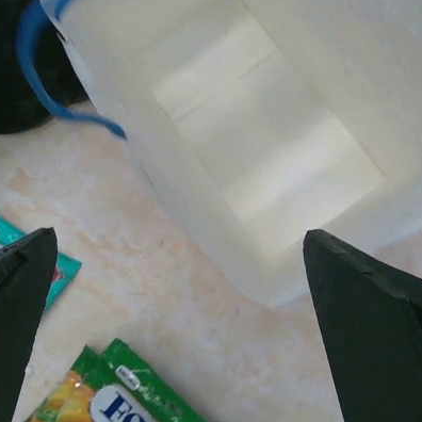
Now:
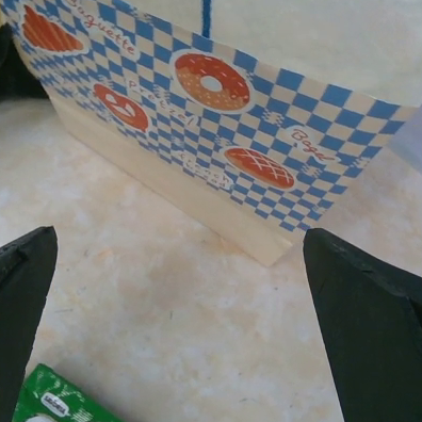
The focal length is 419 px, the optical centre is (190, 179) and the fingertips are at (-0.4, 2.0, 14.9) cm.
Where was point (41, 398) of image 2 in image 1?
[115, 369]
